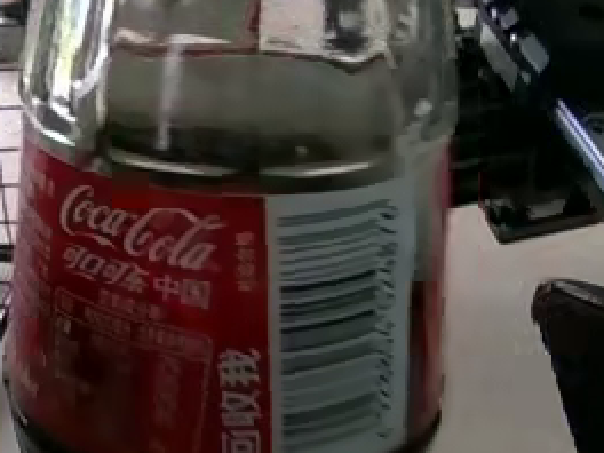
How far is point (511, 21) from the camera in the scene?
17.6 centimetres

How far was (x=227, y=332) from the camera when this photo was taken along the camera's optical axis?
77mm

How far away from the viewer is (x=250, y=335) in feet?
0.254

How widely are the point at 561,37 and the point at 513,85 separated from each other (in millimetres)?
13

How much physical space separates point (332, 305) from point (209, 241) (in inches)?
0.49

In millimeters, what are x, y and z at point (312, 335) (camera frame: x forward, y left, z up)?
(79, -1, -9)

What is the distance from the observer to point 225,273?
7.6 centimetres

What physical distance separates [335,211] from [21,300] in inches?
1.26

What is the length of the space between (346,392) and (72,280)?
0.026 meters

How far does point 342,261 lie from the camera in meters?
0.079

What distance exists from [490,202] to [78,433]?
131 mm

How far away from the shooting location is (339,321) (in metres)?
0.080

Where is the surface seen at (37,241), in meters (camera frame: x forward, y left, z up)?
(0.081, 0.024, -0.001)

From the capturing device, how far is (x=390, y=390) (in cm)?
8.5

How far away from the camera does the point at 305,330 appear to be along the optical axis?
0.079m

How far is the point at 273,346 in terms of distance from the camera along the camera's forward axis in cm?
7.8

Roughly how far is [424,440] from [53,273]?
41mm

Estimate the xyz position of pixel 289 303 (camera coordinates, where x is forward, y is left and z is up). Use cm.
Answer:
(7.8, 0.1, -0.7)
